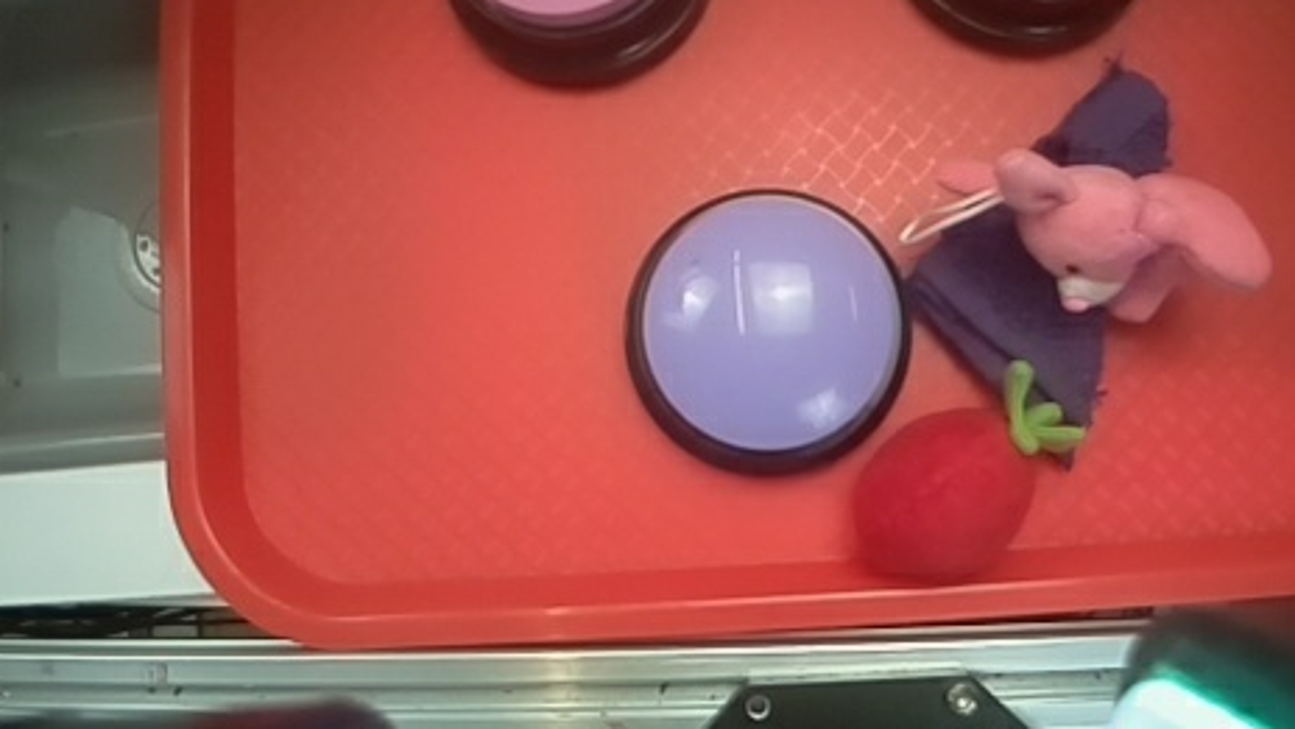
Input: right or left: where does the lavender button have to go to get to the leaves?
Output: Right
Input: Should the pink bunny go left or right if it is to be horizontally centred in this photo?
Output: Left
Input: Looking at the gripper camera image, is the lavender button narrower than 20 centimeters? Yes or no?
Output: Yes
